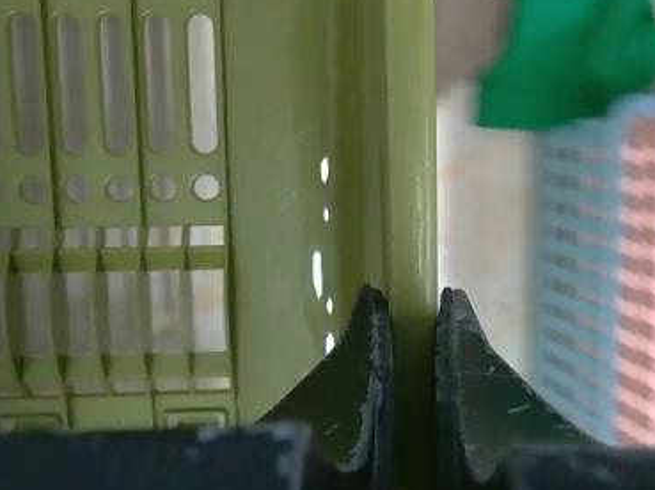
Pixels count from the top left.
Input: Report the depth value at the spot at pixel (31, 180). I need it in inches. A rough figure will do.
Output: Somewhere near 8 in.
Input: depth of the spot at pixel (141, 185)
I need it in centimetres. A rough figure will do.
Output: 20 cm, roughly.
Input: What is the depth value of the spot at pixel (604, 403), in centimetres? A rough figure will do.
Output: Roughly 34 cm from the viewpoint.
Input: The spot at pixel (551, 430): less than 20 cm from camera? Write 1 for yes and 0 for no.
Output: 1
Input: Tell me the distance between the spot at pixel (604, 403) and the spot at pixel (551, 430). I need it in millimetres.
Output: Somewhere around 291 mm.
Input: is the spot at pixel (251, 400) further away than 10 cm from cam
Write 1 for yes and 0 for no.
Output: 1
